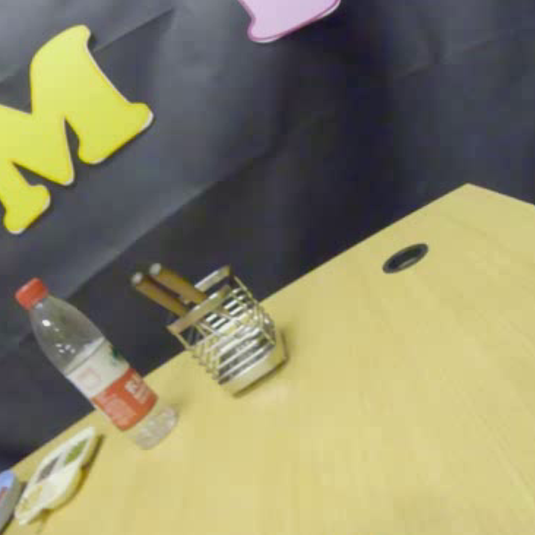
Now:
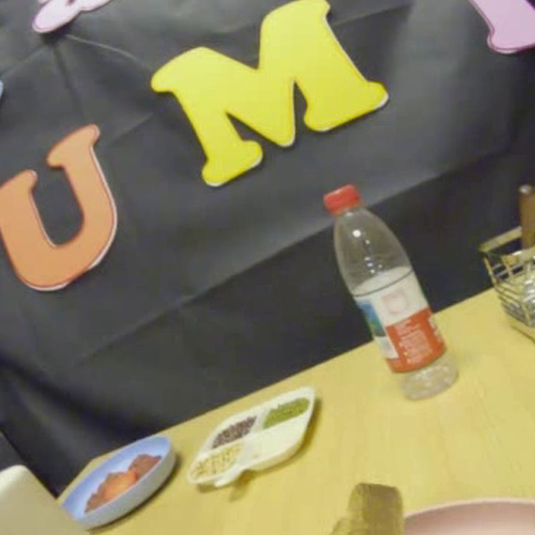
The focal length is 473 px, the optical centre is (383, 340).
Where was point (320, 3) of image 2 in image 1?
[81, 31]
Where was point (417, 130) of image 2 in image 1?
[183, 145]
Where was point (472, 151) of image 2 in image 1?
[236, 157]
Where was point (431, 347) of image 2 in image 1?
[134, 409]
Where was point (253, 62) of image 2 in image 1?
[27, 106]
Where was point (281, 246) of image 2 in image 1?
[80, 281]
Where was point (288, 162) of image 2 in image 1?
[74, 199]
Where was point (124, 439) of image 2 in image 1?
[0, 468]
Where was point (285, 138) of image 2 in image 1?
[66, 176]
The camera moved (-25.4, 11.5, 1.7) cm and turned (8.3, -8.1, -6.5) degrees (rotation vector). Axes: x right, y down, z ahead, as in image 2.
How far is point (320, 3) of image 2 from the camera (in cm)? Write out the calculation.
Same point in image 1: (81, 31)
Lens distortion: too large to triangulate
Depth ≈ 64.3 cm
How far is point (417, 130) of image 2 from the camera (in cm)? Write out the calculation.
Same point in image 1: (183, 145)
Lens distortion: too large to triangulate
Depth ≈ 72.5 cm
